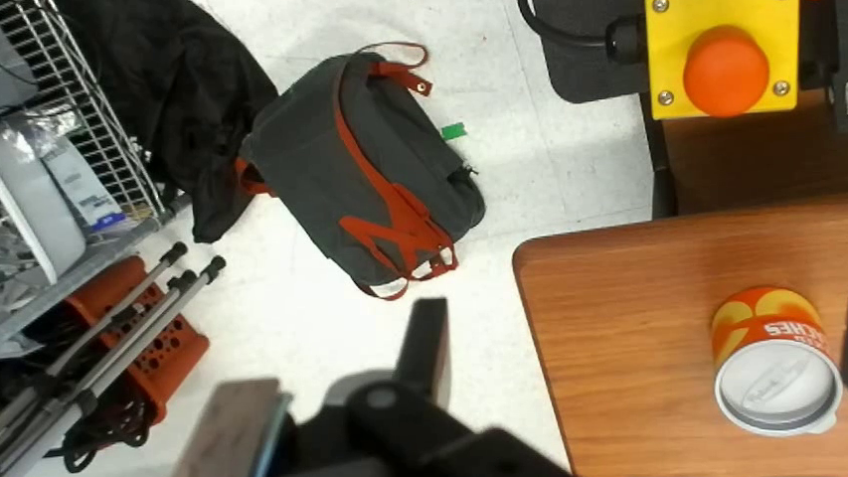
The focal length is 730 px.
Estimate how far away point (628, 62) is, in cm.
42.4
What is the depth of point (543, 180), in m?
1.378
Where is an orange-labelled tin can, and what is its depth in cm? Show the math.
Position in the image: (777, 381)
Edge pixels: (773, 288), (780, 436)
Span in pixels = √((780 - 773)² + (436 - 288)²) = 148 px
True span ≈ 8.6 cm
Distance from the camera = focal length × true span / span in pixels = 730 × 8.6 / 148 = 42.4 cm
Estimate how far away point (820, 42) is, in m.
0.402
